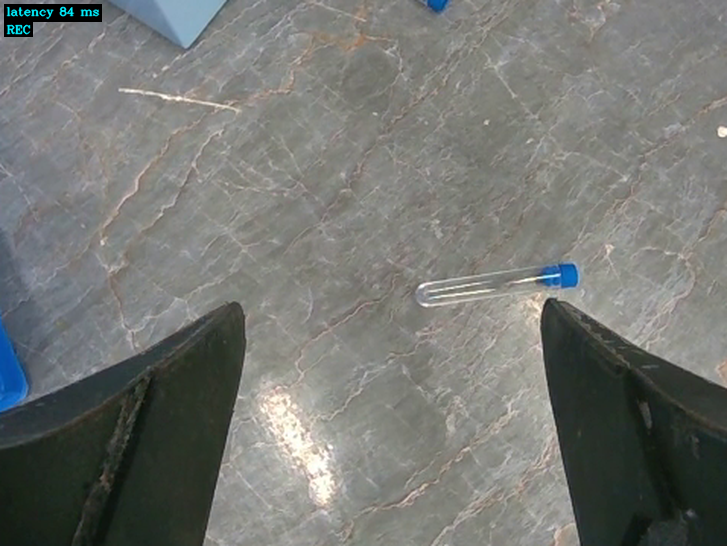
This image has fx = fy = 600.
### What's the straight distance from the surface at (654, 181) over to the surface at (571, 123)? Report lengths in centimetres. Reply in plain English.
My estimate is 5.7 centimetres.

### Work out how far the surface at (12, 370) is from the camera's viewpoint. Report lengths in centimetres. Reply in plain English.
Around 31.0 centimetres.

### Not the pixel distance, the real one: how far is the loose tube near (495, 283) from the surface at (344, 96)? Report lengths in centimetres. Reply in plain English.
My estimate is 13.3 centimetres.

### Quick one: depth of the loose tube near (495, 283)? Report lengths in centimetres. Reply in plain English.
Estimated at 31.3 centimetres.

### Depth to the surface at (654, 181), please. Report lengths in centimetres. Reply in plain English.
It's about 32.1 centimetres away.

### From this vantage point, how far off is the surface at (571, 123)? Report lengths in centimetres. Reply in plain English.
32.6 centimetres, roughly.

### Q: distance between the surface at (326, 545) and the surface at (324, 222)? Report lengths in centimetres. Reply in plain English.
~16.4 centimetres

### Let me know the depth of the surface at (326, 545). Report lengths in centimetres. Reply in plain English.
Estimated at 30.4 centimetres.

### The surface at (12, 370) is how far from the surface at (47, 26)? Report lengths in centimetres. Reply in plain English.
About 19.3 centimetres apart.

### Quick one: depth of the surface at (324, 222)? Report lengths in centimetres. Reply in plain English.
Close to 32.4 centimetres.

